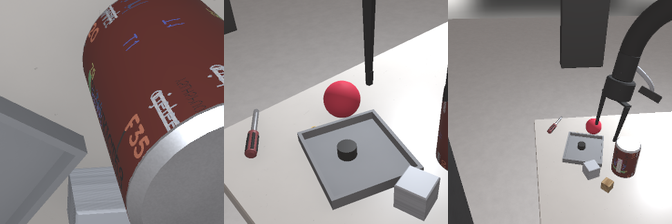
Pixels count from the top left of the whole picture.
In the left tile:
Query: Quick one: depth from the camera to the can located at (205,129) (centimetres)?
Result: 12.4 cm.
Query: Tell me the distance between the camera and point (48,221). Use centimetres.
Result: 29.4 cm.
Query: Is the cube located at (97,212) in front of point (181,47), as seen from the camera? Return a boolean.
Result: False
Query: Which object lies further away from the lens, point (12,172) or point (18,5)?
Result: Point (12,172).
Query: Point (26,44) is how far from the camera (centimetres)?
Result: 21.3 cm.
